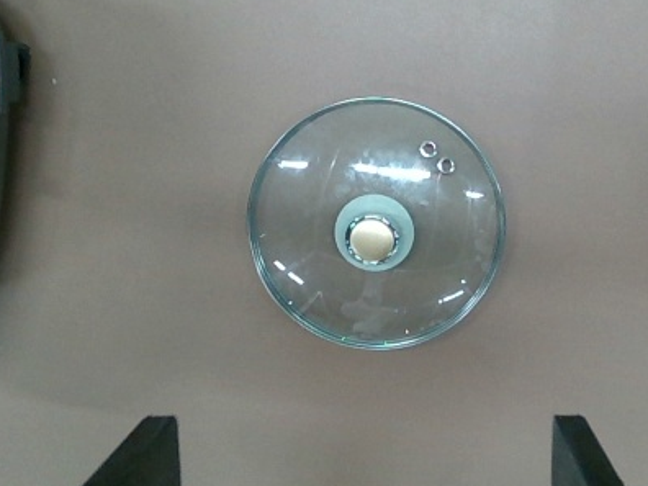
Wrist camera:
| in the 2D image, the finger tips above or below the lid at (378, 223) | below |
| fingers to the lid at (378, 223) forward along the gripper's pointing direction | 37.9 cm |
